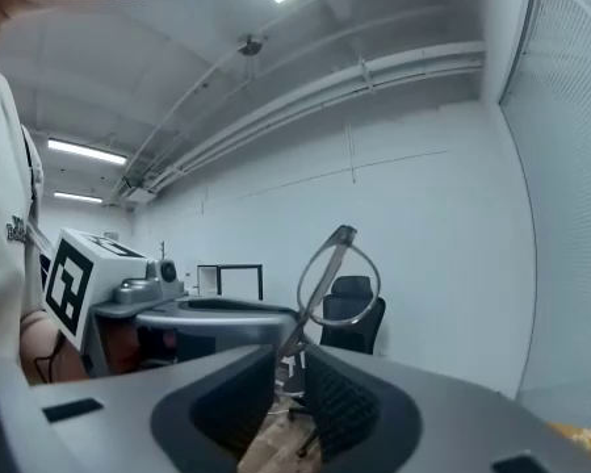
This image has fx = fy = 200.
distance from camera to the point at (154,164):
336 centimeters
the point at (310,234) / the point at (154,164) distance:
357 centimeters
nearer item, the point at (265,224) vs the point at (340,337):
The point at (340,337)
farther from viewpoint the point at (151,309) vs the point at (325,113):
The point at (325,113)
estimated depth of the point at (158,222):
415 centimeters
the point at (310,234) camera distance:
206 centimeters
